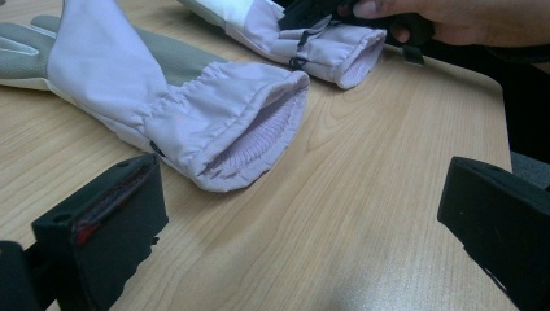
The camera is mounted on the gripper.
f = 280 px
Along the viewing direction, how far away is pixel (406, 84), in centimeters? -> 27.7 centimeters
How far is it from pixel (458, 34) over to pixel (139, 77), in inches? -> 11.2 inches
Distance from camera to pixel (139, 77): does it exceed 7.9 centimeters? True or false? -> true
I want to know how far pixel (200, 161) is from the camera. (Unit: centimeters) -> 10.9 centimeters
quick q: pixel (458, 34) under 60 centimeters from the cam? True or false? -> true
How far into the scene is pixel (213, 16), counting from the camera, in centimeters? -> 27.9 centimeters
